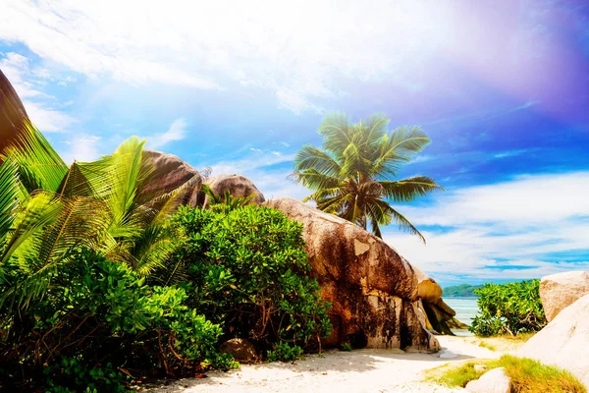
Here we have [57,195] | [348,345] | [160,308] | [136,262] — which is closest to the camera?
[57,195]

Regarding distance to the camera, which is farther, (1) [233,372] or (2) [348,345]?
(2) [348,345]

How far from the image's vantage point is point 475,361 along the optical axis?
7.48 m

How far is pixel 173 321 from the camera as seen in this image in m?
6.61

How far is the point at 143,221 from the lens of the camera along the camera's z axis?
33.2ft

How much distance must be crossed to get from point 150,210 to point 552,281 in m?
11.5

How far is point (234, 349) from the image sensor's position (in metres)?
8.42

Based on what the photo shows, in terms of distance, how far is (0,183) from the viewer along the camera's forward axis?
495 centimetres

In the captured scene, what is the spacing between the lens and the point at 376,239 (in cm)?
1098

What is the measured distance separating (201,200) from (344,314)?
1257 cm

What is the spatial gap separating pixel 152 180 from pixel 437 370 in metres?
17.7

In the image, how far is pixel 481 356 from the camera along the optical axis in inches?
419

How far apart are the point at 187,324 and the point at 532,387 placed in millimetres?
5144

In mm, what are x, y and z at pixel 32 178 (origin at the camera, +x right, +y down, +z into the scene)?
(-3978, -276, 6176)

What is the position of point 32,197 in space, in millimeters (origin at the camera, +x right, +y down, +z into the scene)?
(-3215, 18, 4992)

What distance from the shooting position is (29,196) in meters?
5.10

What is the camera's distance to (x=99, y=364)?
238 inches

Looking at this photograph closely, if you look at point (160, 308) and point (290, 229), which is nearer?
point (160, 308)

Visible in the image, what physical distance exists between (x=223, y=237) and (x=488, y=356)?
7.72 meters

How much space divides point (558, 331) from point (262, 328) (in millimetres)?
5653

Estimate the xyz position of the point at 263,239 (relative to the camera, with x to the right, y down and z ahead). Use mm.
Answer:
(-693, 957, 9102)

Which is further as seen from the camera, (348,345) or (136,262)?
(348,345)

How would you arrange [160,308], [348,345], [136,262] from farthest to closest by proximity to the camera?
[348,345], [136,262], [160,308]
